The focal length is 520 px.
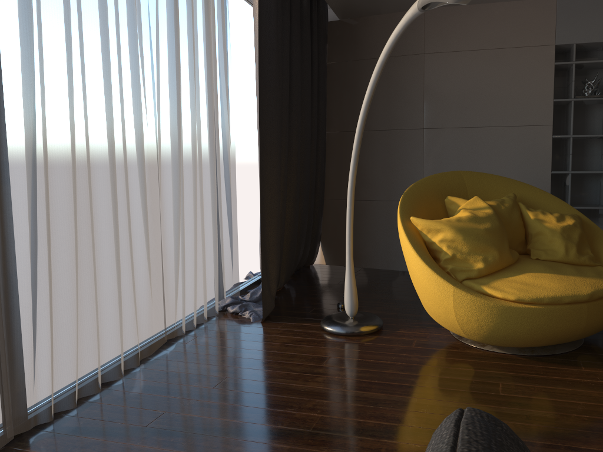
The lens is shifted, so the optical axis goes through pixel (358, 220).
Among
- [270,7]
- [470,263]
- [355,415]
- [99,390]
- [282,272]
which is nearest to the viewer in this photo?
[355,415]

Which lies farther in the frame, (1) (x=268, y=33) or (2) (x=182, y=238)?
(1) (x=268, y=33)

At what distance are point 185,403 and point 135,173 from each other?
1.18 meters

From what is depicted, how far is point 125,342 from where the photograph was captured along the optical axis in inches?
104

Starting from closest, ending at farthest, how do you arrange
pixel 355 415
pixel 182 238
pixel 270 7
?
1. pixel 355 415
2. pixel 182 238
3. pixel 270 7

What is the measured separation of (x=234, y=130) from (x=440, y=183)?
161 cm

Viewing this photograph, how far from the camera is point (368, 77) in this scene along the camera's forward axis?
5113 mm

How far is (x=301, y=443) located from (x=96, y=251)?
1318mm

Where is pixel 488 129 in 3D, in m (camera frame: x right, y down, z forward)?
(1.20, -0.85, 4.78)

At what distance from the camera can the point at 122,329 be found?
2.53 meters

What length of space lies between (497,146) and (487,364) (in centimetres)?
259

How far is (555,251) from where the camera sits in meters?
3.17

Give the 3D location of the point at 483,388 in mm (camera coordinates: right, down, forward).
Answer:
(584, 784, 2417)

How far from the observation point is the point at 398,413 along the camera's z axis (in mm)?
2180

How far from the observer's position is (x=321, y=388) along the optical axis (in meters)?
2.43

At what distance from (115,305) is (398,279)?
9.02 feet

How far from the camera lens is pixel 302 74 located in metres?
4.47

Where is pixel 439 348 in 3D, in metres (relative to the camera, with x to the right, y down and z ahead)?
(0.46, 0.73, 2.96)

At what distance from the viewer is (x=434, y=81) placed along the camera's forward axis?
486 cm

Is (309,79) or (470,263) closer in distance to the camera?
(470,263)

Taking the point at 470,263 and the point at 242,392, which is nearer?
the point at 242,392

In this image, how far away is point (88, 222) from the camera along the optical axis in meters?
2.31

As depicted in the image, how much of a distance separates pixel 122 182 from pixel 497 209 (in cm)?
219
